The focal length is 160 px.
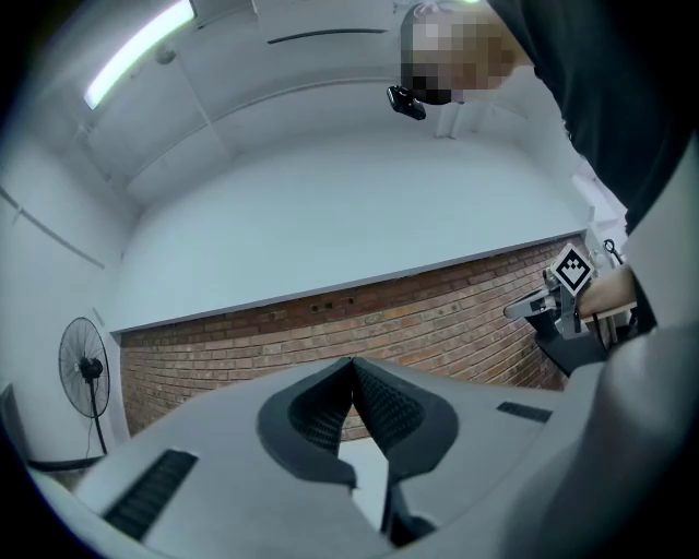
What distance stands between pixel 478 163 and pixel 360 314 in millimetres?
1661

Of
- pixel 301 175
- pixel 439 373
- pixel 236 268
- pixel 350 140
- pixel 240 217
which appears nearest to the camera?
pixel 439 373

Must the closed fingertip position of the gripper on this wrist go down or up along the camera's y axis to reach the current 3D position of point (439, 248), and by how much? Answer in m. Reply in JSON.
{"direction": "up", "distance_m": 0.211}

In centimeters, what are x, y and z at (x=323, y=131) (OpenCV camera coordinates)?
(-28.1, -142.8, 125.9)

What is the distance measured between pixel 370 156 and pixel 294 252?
94.6 cm

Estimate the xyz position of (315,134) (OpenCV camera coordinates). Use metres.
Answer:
(-0.360, -1.374, 1.244)

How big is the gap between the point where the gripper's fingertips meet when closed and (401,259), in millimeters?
713

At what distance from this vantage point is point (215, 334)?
79.4 centimetres

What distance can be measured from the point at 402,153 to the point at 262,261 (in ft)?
4.224

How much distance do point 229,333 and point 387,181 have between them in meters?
1.348

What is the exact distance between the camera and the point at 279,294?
0.729 meters

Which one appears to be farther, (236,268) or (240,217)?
(240,217)

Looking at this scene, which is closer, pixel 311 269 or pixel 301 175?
pixel 311 269

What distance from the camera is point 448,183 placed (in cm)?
95.5

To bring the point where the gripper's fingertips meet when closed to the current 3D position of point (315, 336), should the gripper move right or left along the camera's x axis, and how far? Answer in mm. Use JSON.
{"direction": "left", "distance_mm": 199}

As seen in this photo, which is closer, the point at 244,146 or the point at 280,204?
the point at 280,204

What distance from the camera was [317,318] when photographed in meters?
0.823

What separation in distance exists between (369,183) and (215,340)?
1.362 meters

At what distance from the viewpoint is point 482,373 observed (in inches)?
26.59

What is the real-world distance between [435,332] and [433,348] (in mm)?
85

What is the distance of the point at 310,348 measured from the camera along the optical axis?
0.769 metres

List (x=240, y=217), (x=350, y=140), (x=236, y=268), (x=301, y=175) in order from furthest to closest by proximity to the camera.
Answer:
(x=350, y=140) → (x=301, y=175) → (x=240, y=217) → (x=236, y=268)

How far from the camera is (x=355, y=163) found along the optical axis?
3.426 feet

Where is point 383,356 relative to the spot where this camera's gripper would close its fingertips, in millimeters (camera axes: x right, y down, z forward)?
(143, 327, 637)

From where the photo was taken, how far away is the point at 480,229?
2.696ft

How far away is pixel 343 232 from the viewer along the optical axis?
2.734 ft

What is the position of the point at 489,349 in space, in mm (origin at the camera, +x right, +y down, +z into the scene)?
(767, 401, 717)
